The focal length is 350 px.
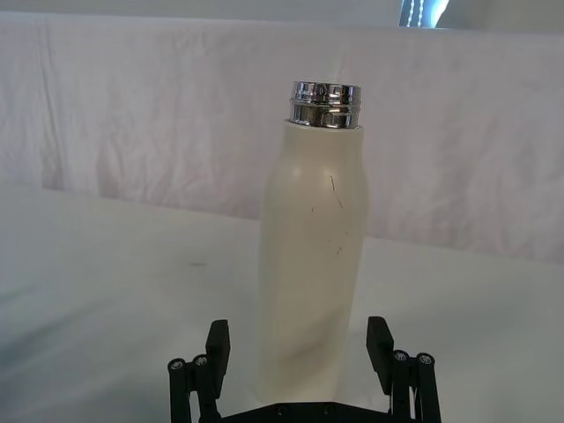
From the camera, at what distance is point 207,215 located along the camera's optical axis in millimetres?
588

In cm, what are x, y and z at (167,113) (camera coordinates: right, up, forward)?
(-19.7, 17.6, 58.4)

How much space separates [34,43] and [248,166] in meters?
0.426

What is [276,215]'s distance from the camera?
0.654 feet

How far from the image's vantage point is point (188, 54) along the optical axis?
545mm

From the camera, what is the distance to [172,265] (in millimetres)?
426

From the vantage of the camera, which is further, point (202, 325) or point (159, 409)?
point (202, 325)

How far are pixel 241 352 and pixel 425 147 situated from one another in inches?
15.45

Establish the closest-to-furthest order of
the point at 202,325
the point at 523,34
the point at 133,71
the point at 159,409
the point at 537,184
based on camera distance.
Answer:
the point at 159,409 < the point at 202,325 < the point at 523,34 < the point at 537,184 < the point at 133,71

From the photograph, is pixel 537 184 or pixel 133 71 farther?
pixel 133 71

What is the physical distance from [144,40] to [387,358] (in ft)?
1.955

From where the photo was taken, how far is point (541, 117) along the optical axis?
470mm

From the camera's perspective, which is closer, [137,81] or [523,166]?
[523,166]

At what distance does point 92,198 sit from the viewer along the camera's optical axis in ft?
2.071

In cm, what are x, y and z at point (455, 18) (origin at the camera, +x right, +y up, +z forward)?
(30.7, 35.7, 61.8)

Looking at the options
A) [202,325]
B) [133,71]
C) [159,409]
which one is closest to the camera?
[159,409]

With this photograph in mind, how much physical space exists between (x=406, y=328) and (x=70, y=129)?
649 mm

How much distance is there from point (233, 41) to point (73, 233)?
0.368m

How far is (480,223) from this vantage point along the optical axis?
53.3 cm

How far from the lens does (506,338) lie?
0.337 metres

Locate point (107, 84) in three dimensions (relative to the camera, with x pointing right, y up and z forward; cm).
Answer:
(-30.2, 22.8, 58.9)

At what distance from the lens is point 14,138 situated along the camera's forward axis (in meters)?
0.664

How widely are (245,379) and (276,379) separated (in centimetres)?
4.4
